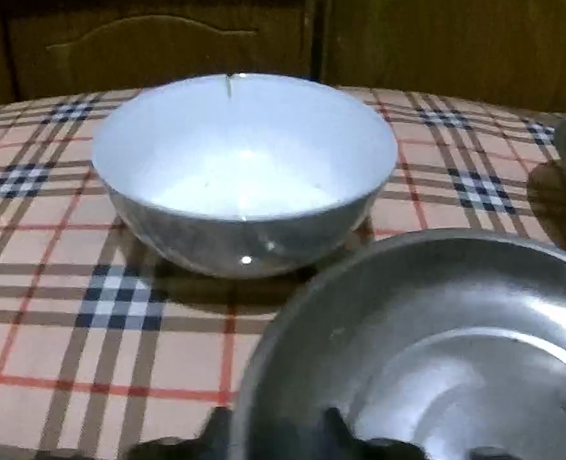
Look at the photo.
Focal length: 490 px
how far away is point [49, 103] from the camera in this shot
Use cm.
37.9

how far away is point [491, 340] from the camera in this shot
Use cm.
20.0

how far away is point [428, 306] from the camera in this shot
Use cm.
20.6

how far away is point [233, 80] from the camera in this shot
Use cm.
25.1

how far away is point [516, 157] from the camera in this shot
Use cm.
33.5

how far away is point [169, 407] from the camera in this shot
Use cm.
17.1

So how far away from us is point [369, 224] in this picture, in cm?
25.9

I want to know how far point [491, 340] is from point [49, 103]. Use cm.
38.0

